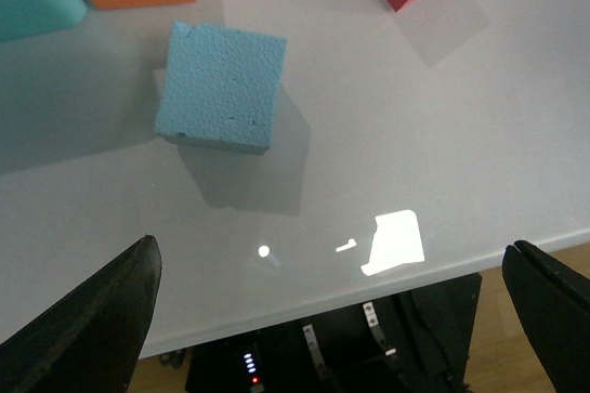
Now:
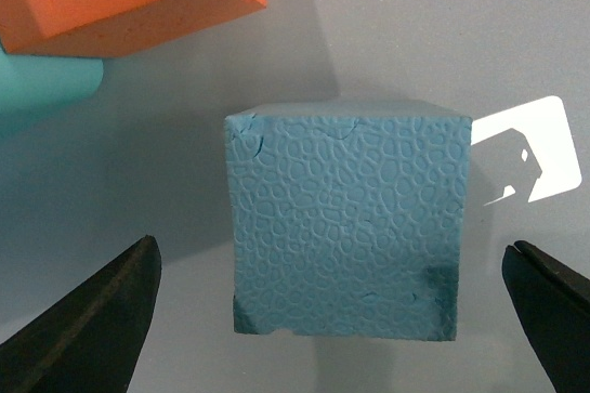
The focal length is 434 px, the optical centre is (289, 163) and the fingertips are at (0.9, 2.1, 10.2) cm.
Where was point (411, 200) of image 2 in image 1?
[256, 72]
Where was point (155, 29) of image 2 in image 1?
out of view
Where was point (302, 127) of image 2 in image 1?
[210, 29]
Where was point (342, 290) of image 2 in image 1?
[217, 114]
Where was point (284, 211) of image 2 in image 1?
[194, 68]
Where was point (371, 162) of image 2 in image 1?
[240, 51]
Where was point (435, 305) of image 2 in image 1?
[262, 127]
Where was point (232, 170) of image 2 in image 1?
[171, 43]
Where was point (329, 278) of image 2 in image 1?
[211, 106]
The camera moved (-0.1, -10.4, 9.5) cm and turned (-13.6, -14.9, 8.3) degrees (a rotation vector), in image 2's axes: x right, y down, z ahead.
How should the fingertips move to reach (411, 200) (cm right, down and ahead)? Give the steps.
In image 1: (256, 72)
Lens distortion: small
With the camera's turn undone = (256, 72) rotated by (13.6, 14.9, -8.3) degrees = (350, -47)
Shift in y = -47 - 200 = -247 px
Pixels from centre = -47 - 163 = -210 px
Depth = (focal length * move down - pixels from centre * move ahead) / shift = (434 * (-10.4) - (-210) * 9.5) / (-247) = (-4513.6 - (-1995)) / (-247) = -2518.6 / (-247) = 10.2 cm
Right of the camera = (x - centre x) * depth / focal length = (411 - 289) * 10.2 / 434 = 2.9 cm
Down from the camera = (y - centre y) * depth / focal length = (200 - 163) * 10.2 / 434 = 0.9 cm
From the fingertips = (right, down, depth) - fingertips = (2.9, 0.9, 10.2) - (0.9, 2.1, 10.2) = (2.0, -1.2, 0.0) cm
Between the fingers? maybe
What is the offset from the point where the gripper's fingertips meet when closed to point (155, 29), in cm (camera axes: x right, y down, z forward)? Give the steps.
In image 1: out of view, so can't triangulate
Estimated depth: about 13.7 cm
Right of the camera = (x - centre x) * depth / focal length = (155 - 289) * 13.7 / 434 = -4.2 cm
Down from the camera = (y - centre y) * depth / focal length = (29 - 163) * 13.7 / 434 = -4.2 cm
From the fingertips = (right, down, depth) - fingertips = (-4.2, -4.2, 13.7) - (0.9, 2.1, 10.2) = (-5.1, -6.3, 3.5) cm
Between the fingers? no
